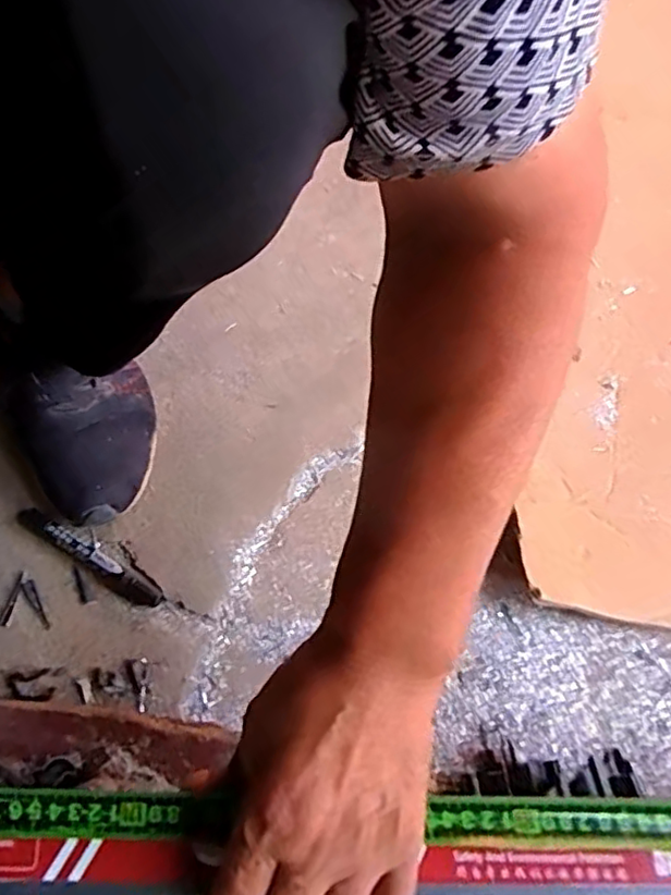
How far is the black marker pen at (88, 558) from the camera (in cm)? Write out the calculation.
Edges: (24, 509), (160, 605)
Physical size across the line of sight ≈ 13.1 cm
Size in the image = √((160 − 24)² + (605 − 509)²) = 166 px
Focal length ≈ 680 px
Distance from the camera = focal length × physical size / size in the image = 680 × 13.1 / 166 = 53.7 cm
